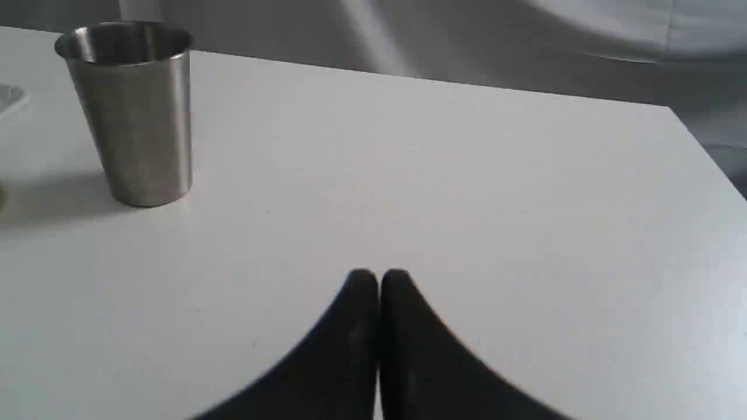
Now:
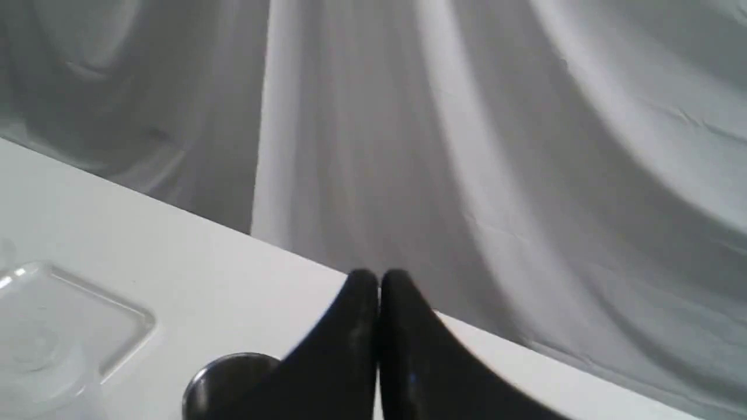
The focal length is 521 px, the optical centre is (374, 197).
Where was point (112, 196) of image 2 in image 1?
out of view
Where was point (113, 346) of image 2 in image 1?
out of view
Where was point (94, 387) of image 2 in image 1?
out of view
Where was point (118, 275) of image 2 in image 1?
out of view
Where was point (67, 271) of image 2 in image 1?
out of view
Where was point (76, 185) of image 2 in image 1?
out of view
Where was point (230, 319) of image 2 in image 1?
hidden
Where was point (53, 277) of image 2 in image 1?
out of view
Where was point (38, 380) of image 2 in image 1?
out of view
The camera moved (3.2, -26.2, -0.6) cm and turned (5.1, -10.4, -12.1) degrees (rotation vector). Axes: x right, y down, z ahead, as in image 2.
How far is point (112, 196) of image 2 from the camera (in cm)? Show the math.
Same point in image 1: out of view, so can't triangulate
Estimated depth ≈ 76.1 cm
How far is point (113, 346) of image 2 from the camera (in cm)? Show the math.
Same point in image 1: out of view, so can't triangulate
Estimated depth ≈ 56.0 cm
